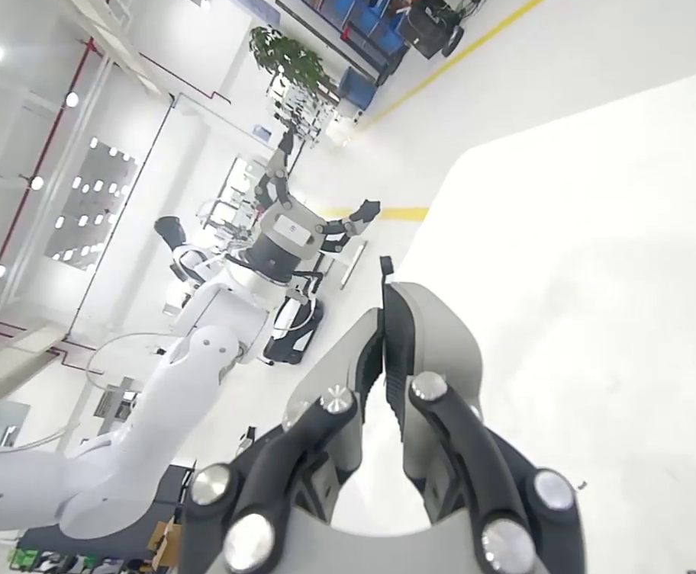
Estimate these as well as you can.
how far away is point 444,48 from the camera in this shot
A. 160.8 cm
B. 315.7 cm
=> B
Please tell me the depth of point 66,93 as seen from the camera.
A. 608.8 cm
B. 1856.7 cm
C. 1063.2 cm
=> A
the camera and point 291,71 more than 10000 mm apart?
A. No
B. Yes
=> A
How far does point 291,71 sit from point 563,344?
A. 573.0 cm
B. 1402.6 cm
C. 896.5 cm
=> A
